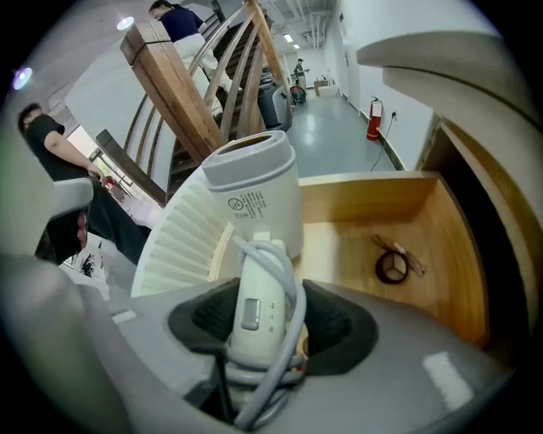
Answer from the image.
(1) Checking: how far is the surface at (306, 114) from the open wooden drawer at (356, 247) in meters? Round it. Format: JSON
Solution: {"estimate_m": 2.93}
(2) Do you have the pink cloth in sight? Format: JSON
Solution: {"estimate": false}
